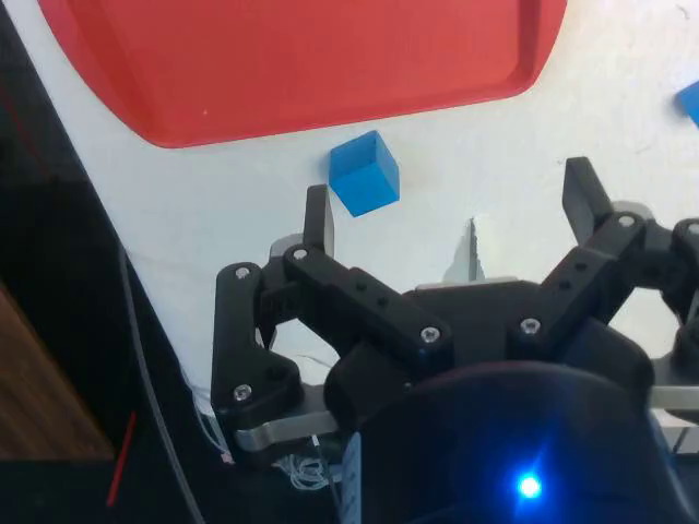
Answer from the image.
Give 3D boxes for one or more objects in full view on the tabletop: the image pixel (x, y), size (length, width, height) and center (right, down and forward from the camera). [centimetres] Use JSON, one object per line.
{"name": "blue cube", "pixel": [364, 174], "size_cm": [5.2, 4.9, 5.2], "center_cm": [1.6, -8.6, 61.4]}

